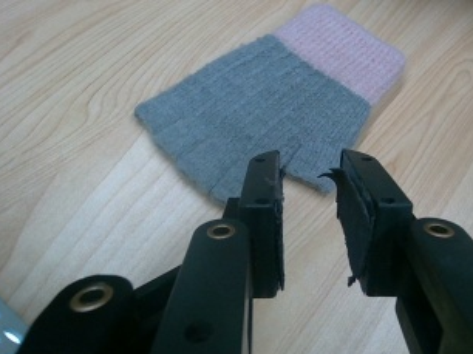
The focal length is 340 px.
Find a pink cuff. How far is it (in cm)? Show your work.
Location: (322, 36)
Opposite edges: (294, 18), (393, 82)
Apparent span = √((393 - 294)² + (82 - 18)²) = 118 px
Real span ≈ 7.8 cm
Distance = focal length × real span / apparent span = 340 × 7.8 / 118 = 22.5 cm
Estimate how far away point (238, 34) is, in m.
0.232
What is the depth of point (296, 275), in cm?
16.4
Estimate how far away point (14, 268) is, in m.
0.151
